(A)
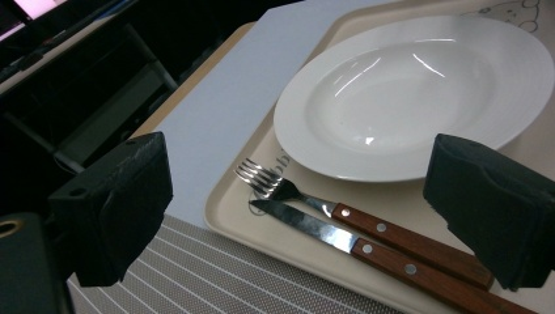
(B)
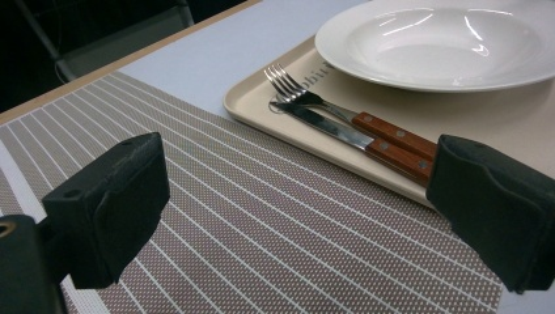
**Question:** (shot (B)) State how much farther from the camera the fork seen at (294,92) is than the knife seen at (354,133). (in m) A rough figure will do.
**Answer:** around 0.06 metres

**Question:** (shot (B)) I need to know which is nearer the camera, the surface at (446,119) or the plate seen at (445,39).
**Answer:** the surface at (446,119)

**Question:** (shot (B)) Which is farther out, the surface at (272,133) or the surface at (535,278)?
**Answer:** the surface at (272,133)

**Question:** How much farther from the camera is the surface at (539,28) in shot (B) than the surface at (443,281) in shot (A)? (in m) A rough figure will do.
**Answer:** 0.09 metres

